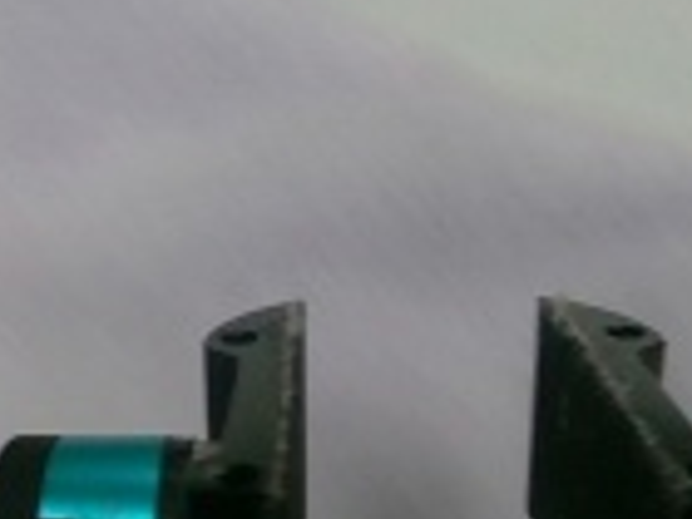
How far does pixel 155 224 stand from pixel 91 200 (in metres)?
0.01

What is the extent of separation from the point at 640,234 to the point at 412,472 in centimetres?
5.9

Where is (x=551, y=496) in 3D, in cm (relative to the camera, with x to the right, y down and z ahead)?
(2.0, 2.3, 10.5)

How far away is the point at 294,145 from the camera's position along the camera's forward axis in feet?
0.65

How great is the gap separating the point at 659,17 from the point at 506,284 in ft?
0.24

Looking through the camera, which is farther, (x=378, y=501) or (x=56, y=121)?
(x=56, y=121)

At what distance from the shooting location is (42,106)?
20.3cm

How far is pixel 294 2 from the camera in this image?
220 mm

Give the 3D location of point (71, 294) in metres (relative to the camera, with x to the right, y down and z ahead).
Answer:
(-0.046, 0.006, 0.177)

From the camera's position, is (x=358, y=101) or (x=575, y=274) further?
(x=358, y=101)

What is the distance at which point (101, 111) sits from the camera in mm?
202

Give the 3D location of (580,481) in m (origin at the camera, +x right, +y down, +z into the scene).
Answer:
(0.020, 0.019, 0.093)

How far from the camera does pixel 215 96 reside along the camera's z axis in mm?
204

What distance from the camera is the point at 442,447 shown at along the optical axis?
0.16m

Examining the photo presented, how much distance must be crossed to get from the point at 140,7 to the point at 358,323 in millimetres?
87

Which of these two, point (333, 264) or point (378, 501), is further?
point (333, 264)

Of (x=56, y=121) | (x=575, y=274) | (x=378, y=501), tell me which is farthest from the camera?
(x=56, y=121)

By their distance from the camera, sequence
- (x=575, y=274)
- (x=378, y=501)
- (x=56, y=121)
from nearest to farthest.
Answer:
1. (x=378, y=501)
2. (x=575, y=274)
3. (x=56, y=121)

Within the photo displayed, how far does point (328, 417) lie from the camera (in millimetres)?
163

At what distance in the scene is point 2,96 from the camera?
0.20m

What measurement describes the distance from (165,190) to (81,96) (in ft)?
0.10

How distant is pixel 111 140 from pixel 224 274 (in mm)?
38

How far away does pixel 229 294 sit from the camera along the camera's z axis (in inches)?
6.97
